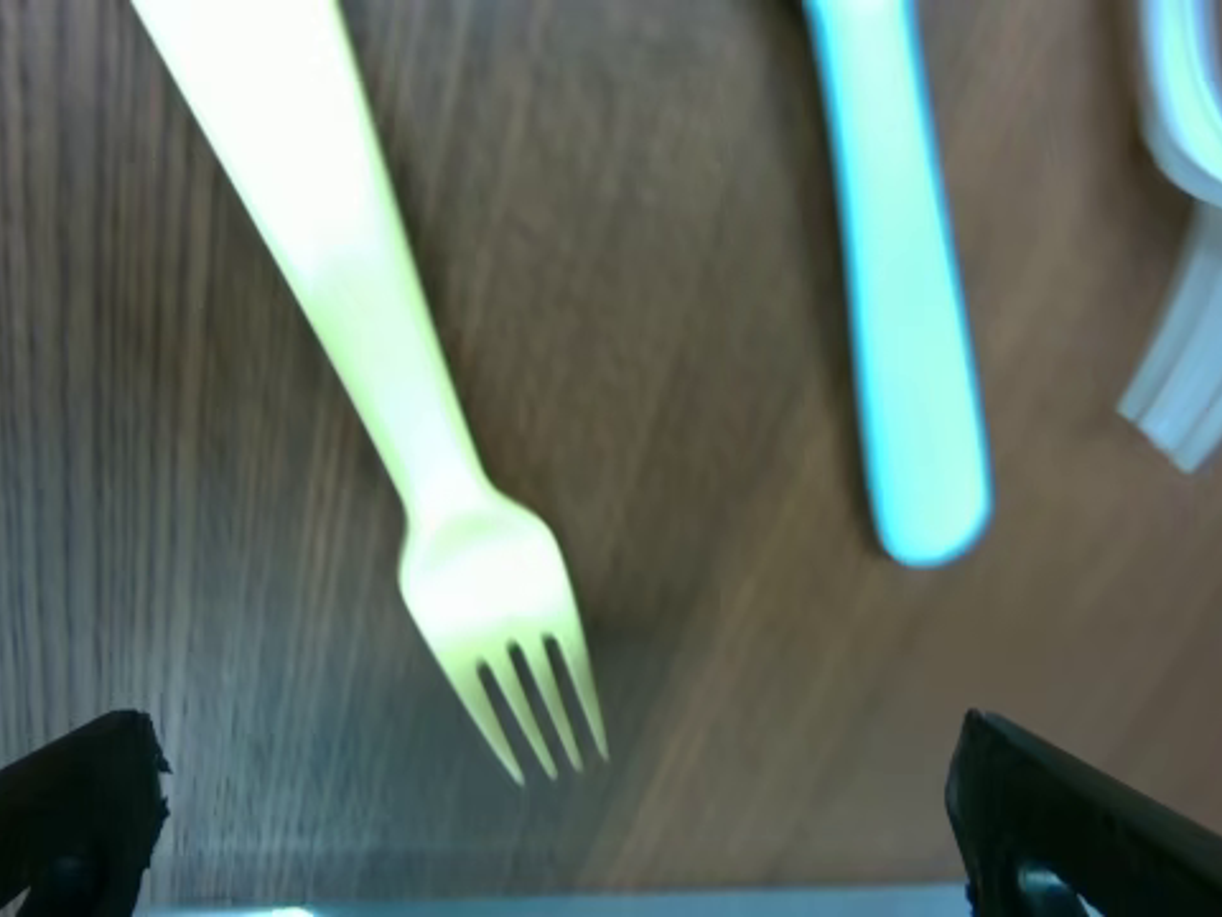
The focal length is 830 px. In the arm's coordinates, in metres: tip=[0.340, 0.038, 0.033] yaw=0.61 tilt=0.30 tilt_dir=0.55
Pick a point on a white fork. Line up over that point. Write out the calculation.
White fork: pixel (255, 52)
Going straight down, the gripper lands at: (482, 565)
Error right in the picture ≈ -0.023 m
Error up in the picture ≈ 0.071 m
Picture right, in the arm's axes = (cos(yaw), sin(yaw)) = (cos(0.61), sin(0.61)) = (0.820, 0.573)
Picture up, in the arm's axes = (-sin(yaw), cos(yaw)) = (-0.573, 0.820)
Move = error right × picture right + error up × picture up = -0.023 × (0.820, 0.573) + 0.071 × (-0.573, 0.820) = (-0.060, 0.045) m
New position = tip + move = (0.340, 0.038) + (-0.060, 0.045) = (0.280, 0.083) m
Distance to move = √((-0.060)² + 0.045²) = 0.075 m
Lined up already (within 0.02 m)? 0.075 ≥ 0.02, so no
